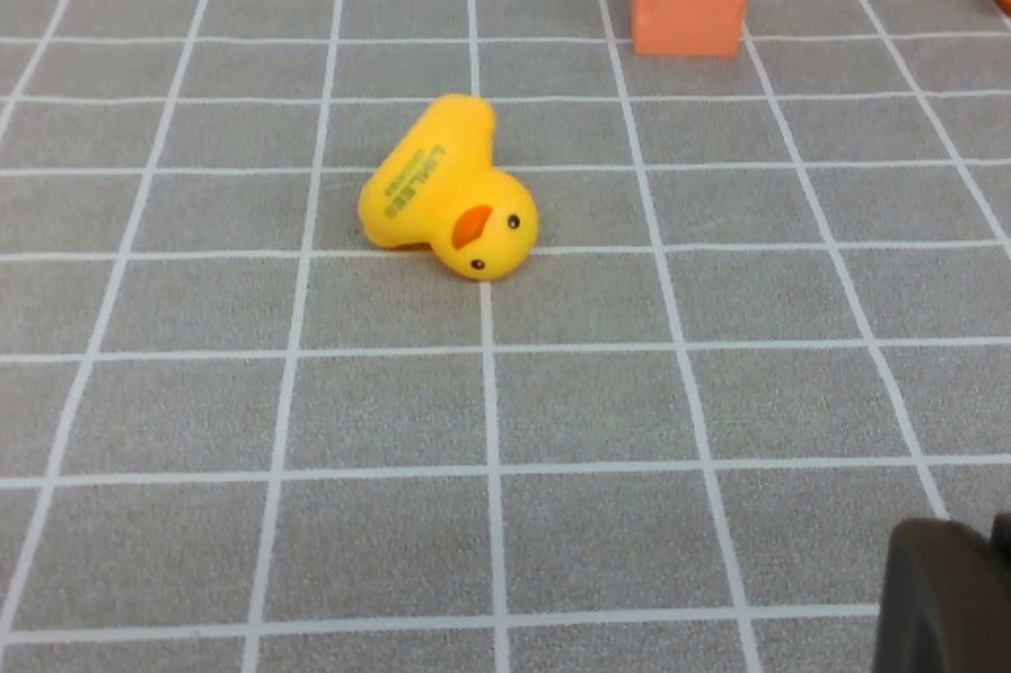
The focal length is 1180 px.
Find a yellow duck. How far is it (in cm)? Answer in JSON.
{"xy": [437, 192], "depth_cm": 30.7}
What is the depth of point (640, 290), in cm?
31.9
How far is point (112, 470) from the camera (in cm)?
27.1
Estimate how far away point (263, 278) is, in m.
0.321
